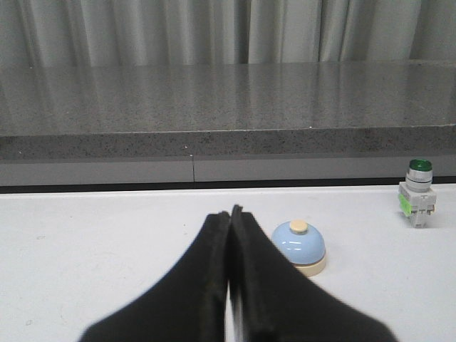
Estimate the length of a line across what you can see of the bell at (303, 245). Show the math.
Real span ≈ 6.2 cm
Opposite edges: (283, 223), (323, 267)
Span in the image = √((323 - 283)² + (267 - 223)²) = 59 px
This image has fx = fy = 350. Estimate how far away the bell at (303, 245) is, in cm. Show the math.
Distance from the camera = focal length × real span / span in the image = 350 × 6.2 / 59 = 36.8 cm
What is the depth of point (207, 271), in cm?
8.1
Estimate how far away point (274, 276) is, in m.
0.078
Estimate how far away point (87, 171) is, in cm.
54.2
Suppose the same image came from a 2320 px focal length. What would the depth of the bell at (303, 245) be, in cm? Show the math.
Distance from the camera = focal length × real span / span in the image = 2320 × 6.2 / 59 = 243.8 cm
